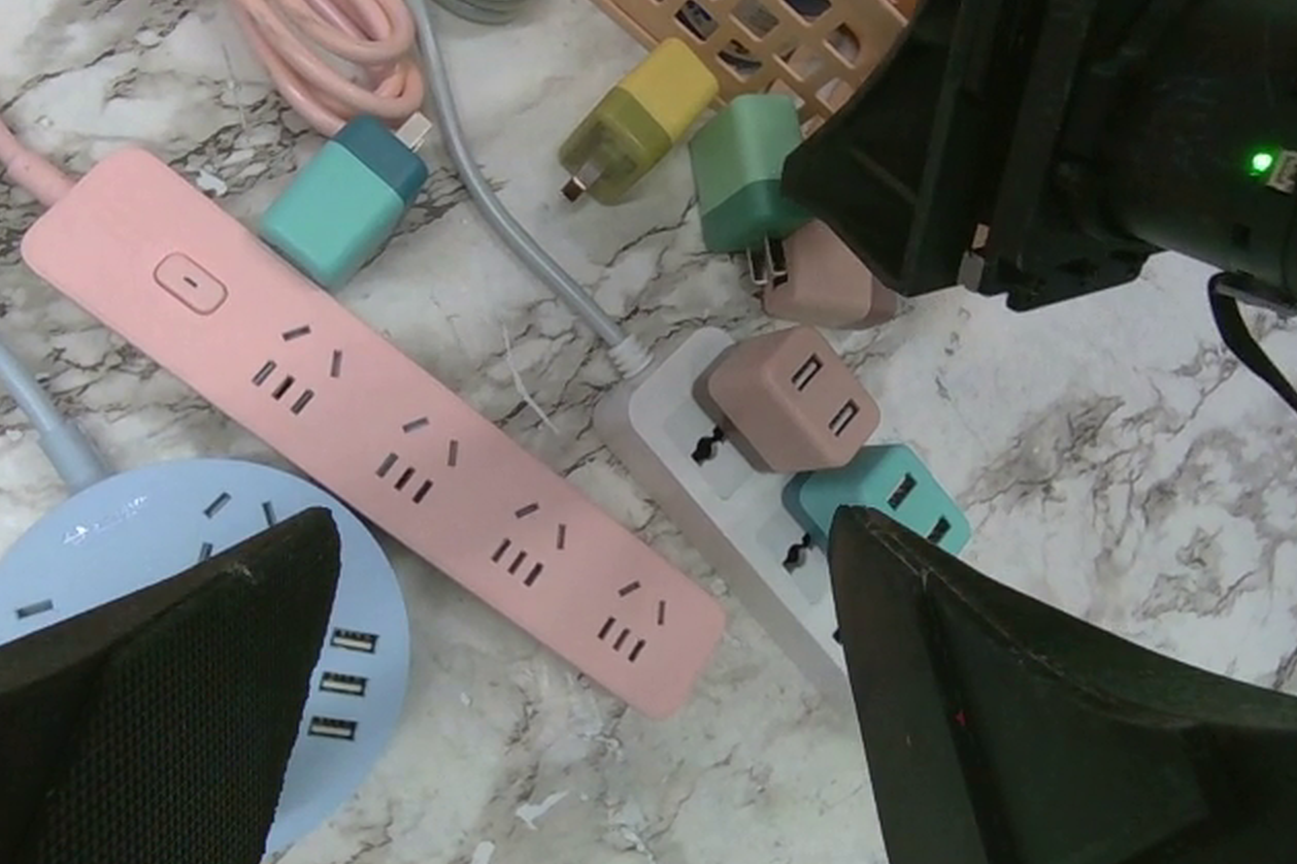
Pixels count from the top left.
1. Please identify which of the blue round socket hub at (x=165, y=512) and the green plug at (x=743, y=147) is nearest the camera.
The blue round socket hub.
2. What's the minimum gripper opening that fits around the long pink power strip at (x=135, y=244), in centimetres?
I'd estimate 4.2 centimetres.
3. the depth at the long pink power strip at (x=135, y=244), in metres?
I'd say 0.237 metres.
